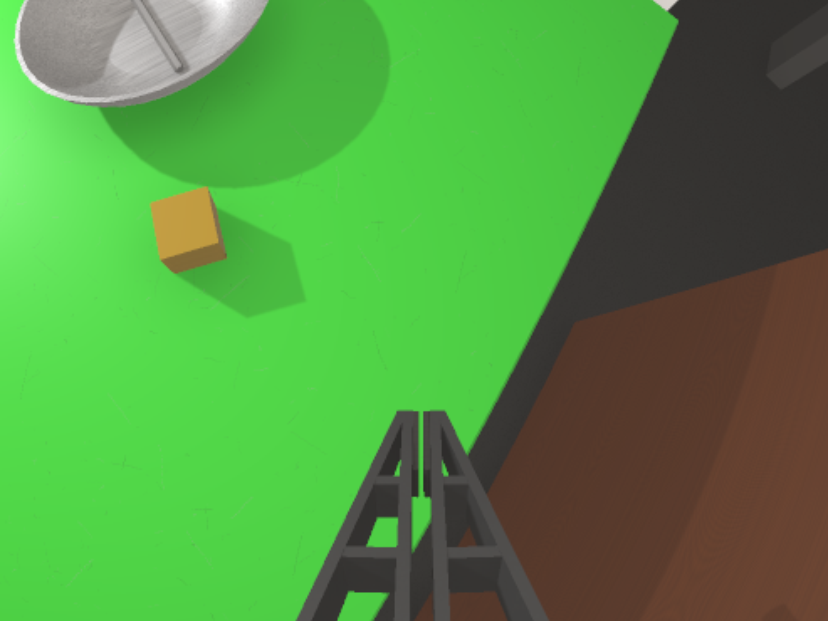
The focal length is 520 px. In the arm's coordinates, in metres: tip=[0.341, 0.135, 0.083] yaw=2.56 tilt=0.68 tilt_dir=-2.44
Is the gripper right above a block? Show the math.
Block: pixel (188, 230)
Where the gripper would land if lowered vertically: (364, 410)
Gap right in the image ≈ -0.089 m
Gap up in the image ≈ 0.083 m
Image right, in the arm's axes = (cos(yaw), sin(yaw)) = (cos(2.56), sin(2.56)) = (-0.836, 0.549)
Image up, in the arm's axes = (-sin(yaw), cos(yaw)) = (-0.549, -0.836)
Move = gap right × image right + gap up × image up = -0.089 × (-0.836, 0.549) + 0.083 × (-0.549, -0.836) = (0.029, -0.118) m
New position = tip + move = (0.341, 0.135) + (0.029, -0.118) = (0.370, 0.017) m
Distance to move = √(0.029² + (-0.118)²) = 0.122 m
Lined up (within 0.02 m)? 0.122 ≥ 0.02, so no
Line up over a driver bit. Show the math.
Driver bit: pixel (157, 34)
Where the gripper would land if lowered vertically: (364, 410)
Gap right in the image ≈ -0.137 m
Gap up in the image ≈ 0.214 m
Image right, in the arm's axes = (cos(yaw), sin(yaw)) = (cos(2.56), sin(2.56)) = (-0.836, 0.549)
Image up, in the arm's axes = (-sin(yaw), cos(yaw)) = (-0.549, -0.836)
Move = gap right × image right + gap up × image up = -0.137 × (-0.836, 0.549) + 0.214 × (-0.549, -0.836) = (-0.003, -0.254) m
New position = tip + move = (0.341, 0.135) + (-0.003, -0.254) = (0.338, -0.119) m
Distance to move = √((-0.003)² + (-0.254)²) = 0.254 m
Already lined up (within 0.02 m)? 0.254 ≥ 0.02, so no
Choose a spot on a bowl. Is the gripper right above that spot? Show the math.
Bowl: pixel (110, 36)
Where the gripper would land if lowered vertically: (364, 410)
Gap right in the image ≈ -0.172 m
Gap up in the image ≈ 0.220 m
Image right, in the arm's axes = (cos(yaw), sin(yaw)) = (cos(2.56), sin(2.56)) = (-0.836, 0.549)
Image up, in the arm's axes = (-sin(yaw), cos(yaw)) = (-0.549, -0.836)
Move = gap right × image right + gap up × image up = -0.172 × (-0.836, 0.549) + 0.220 × (-0.549, -0.836) = (0.023, -0.278) m
New position = tip + move = (0.341, 0.135) + (0.023, -0.278) = (0.364, -0.143) m
Distance to move = √(0.023² + (-0.278)²) = 0.279 m
Lined up (within 0.02 m)? 0.279 ≥ 0.02, so no
